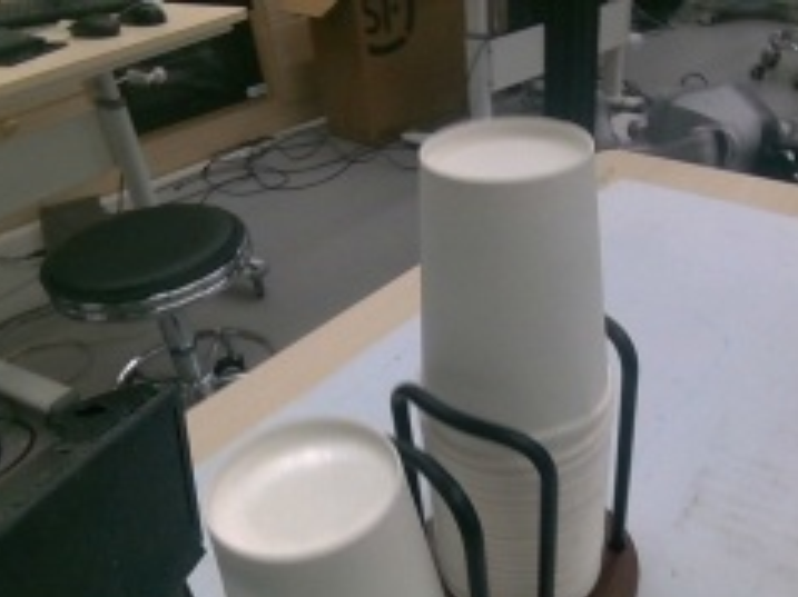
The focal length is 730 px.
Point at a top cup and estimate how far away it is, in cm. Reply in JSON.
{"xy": [512, 271], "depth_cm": 21.5}
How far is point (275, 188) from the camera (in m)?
2.34
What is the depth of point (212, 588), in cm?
35.3
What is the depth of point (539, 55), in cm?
219.7
